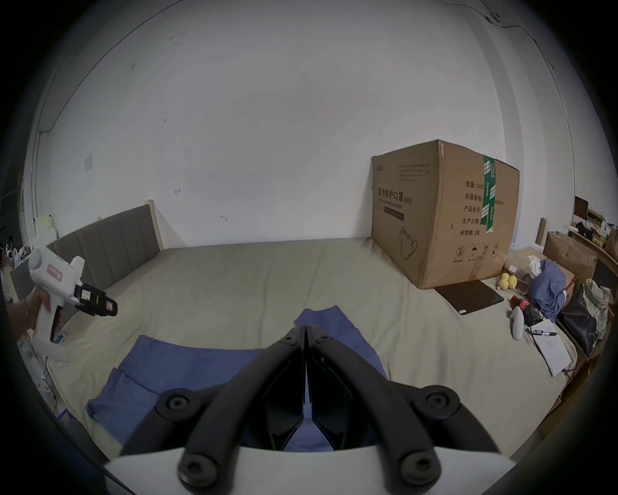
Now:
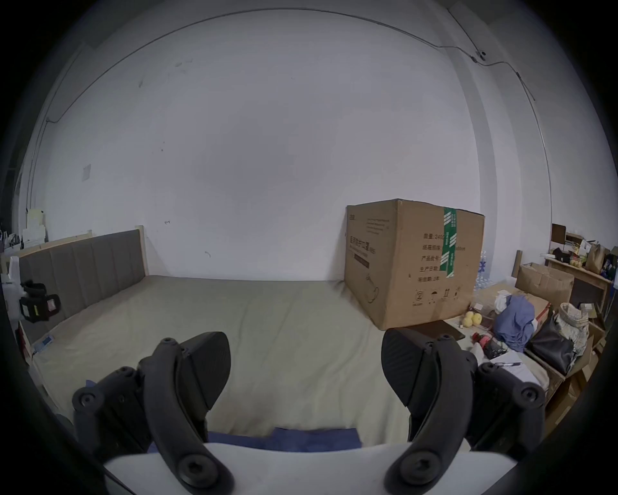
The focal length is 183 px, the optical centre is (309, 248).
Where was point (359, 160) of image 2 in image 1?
[382, 108]
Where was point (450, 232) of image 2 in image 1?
[490, 183]
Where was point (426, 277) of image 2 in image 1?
[467, 230]
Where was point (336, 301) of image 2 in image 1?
[368, 258]
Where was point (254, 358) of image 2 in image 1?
[284, 326]
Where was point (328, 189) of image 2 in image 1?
[350, 139]
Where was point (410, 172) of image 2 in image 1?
[436, 123]
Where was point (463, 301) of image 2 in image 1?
[499, 261]
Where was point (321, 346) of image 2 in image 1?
[359, 308]
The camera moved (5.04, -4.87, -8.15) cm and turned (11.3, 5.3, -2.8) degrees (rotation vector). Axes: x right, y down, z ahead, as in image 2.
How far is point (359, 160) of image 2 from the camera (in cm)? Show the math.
Same point in image 1: (382, 108)
Lens distortion: too large to triangulate
Depth ≈ 107.3 cm
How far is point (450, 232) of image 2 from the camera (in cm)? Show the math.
Same point in image 1: (490, 183)
Lens distortion: too large to triangulate
Depth ≈ 57.6 cm
